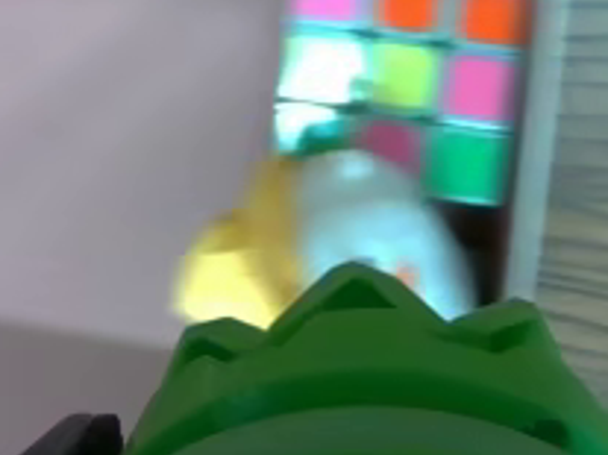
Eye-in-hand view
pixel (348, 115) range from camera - 23.1cm
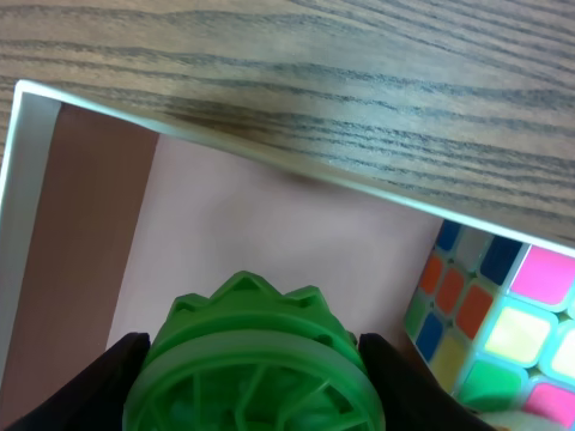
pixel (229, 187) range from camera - 17.0cm
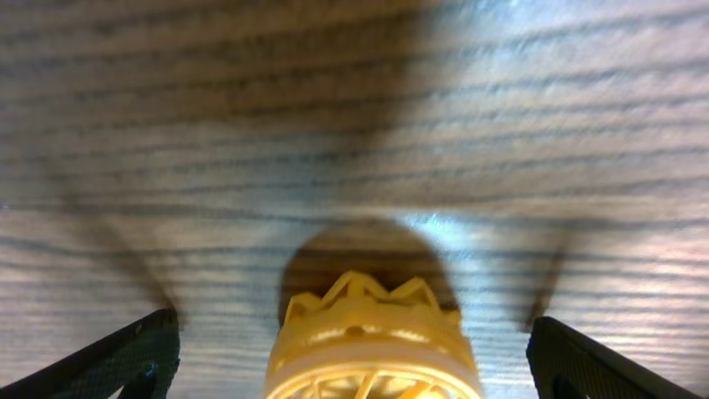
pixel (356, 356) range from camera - 6.9cm
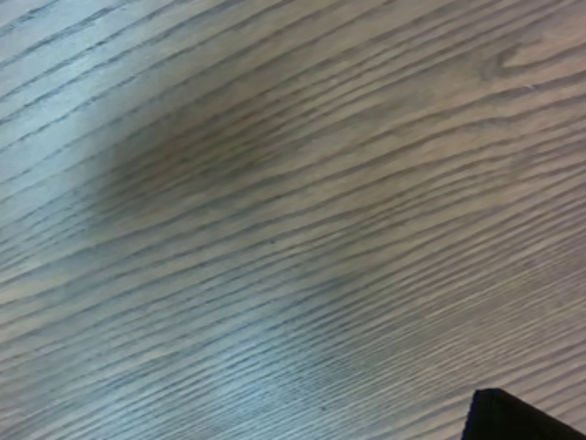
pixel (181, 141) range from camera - 23.4cm
